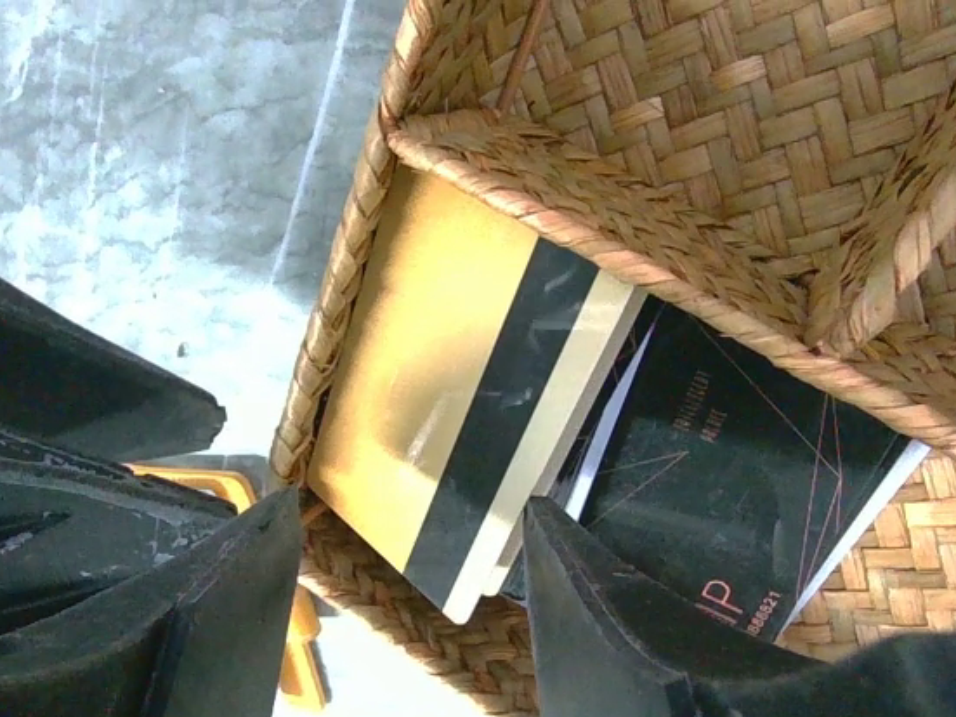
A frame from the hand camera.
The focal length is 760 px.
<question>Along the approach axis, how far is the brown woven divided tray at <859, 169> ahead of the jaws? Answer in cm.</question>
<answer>5.0 centimetres</answer>
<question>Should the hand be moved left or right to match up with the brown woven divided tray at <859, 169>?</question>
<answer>right</answer>
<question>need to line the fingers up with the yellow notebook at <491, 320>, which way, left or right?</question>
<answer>right</answer>
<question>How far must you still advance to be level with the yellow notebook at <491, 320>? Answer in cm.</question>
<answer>2.4 centimetres</answer>
